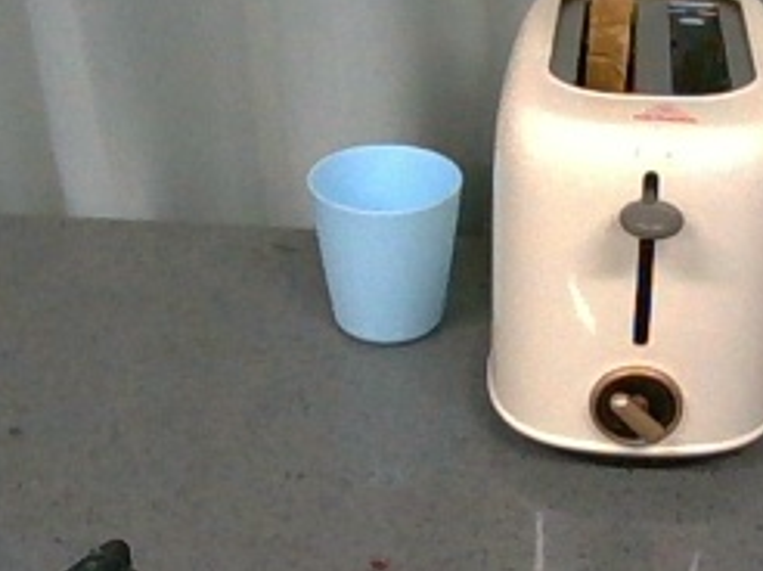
<question>Whats the length of the light blue cup at pixel (386, 240)
In cm, please.</question>
<answer>10.8</answer>
<question>To grasp the light blue cup at pixel (386, 240), what opening width is needed in cm?</question>
<answer>6.5</answer>
